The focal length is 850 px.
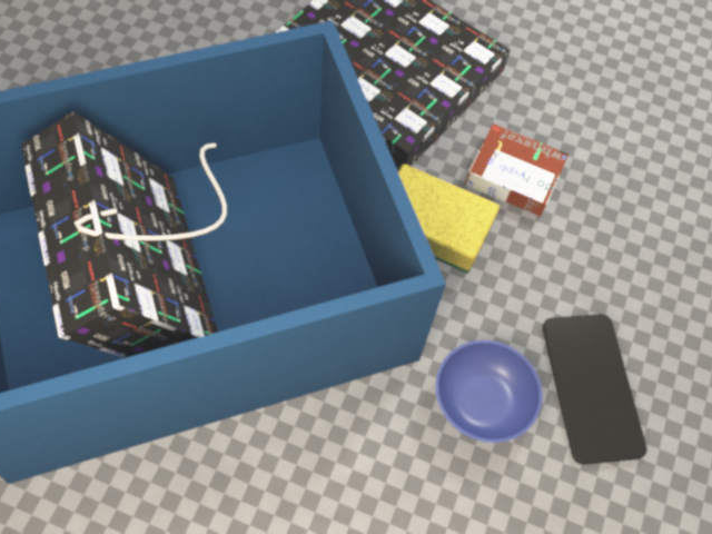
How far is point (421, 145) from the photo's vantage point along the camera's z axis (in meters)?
0.94

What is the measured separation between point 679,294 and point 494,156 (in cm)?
24.5

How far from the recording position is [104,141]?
0.79 m

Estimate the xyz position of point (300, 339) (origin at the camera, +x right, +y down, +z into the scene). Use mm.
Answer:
(-45, 60, 701)

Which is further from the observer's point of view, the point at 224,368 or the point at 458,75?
the point at 458,75

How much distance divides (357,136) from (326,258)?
0.15m

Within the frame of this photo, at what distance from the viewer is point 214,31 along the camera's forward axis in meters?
1.03

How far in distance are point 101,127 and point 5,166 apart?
103 millimetres

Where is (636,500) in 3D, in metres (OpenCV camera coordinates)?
(0.262, 0.218, 0.798)

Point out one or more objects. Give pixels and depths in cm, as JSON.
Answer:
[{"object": "box", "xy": [516, 169], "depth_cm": 93.5}, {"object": "phone", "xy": [593, 389], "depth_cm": 83.8}, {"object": "bowl", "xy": [488, 391], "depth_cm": 83.6}, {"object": "sponge", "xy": [450, 217], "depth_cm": 88.9}]

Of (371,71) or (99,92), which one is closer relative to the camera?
(99,92)

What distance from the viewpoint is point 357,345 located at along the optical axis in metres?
0.76

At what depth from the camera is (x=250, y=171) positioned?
3.082 ft

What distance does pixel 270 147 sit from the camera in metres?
0.95

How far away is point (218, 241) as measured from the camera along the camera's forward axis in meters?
0.90

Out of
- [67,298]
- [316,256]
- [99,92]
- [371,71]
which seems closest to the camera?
[67,298]

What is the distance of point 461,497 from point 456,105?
1.410ft

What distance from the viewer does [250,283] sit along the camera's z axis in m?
0.88
